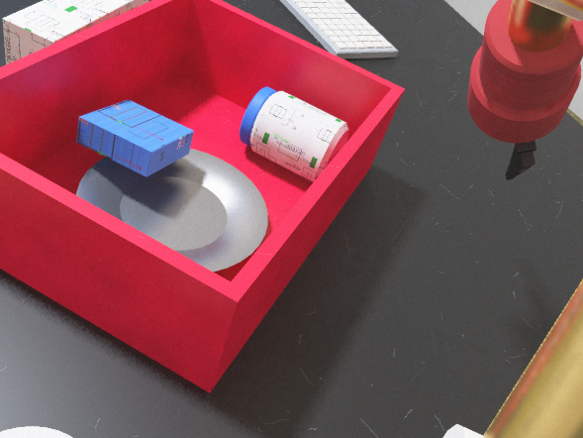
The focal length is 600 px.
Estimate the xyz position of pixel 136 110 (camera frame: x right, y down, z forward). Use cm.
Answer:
(-16.6, -11.6, 65.2)

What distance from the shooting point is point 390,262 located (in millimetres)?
665

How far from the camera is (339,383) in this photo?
0.530 m

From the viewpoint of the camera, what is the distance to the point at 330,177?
54.5 centimetres

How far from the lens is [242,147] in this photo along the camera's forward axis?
2.443ft

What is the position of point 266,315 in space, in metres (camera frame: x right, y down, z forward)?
(-0.023, 0.091, 0.566)

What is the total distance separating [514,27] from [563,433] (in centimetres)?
27.0

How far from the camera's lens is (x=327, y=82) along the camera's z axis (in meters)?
0.734

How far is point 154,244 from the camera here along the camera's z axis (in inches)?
17.05

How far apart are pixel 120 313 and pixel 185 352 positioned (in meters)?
0.063

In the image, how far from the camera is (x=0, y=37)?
0.787m

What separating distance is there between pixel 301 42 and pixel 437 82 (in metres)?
0.377

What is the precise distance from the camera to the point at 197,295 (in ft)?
1.408

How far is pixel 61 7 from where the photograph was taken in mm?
738

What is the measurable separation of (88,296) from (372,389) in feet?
0.849

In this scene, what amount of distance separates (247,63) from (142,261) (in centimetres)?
40.6

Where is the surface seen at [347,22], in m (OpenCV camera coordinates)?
(0.098, -0.342, 1.064)
